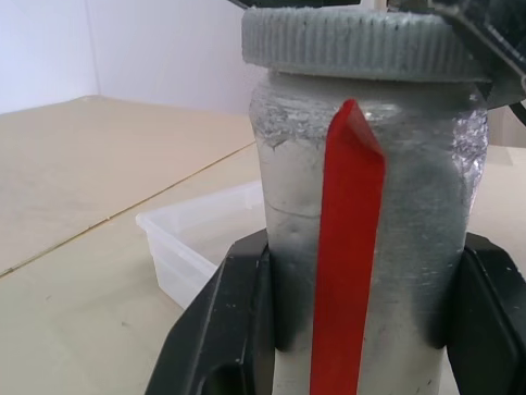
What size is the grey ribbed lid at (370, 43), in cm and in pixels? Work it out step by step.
Physical span ≈ 3.6 cm
Opposite edges: (242, 36), (465, 49)
Span in the image = √((465 - 242)² + (49 - 36)²) = 223 px
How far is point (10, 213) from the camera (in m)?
0.324
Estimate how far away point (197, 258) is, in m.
0.203
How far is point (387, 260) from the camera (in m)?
0.071
